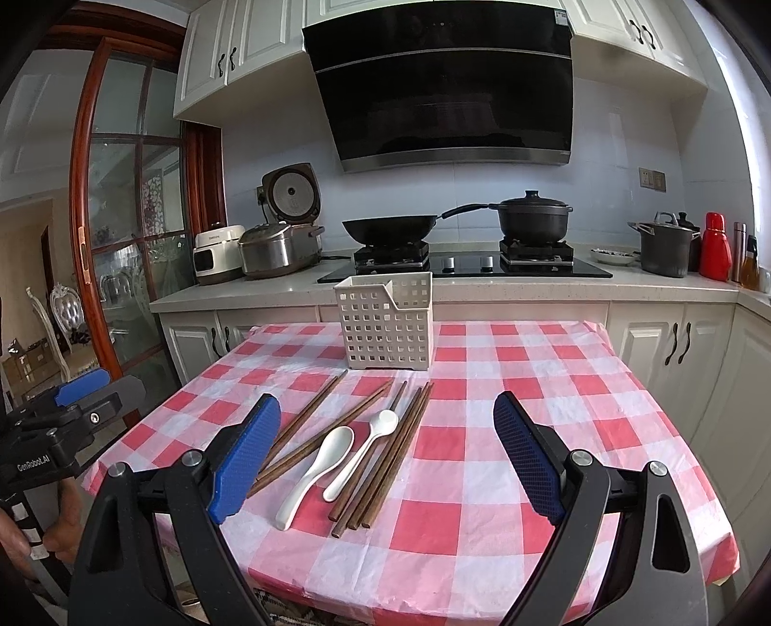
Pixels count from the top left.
1. Once the photo is flipped top to bottom, which side of the frame holds the black pot seen at (531, 220), right or left?
Right.
2. If you faced the camera, which of your ears, left or right, would be nearer to the black pot seen at (531, 220)?
Left.
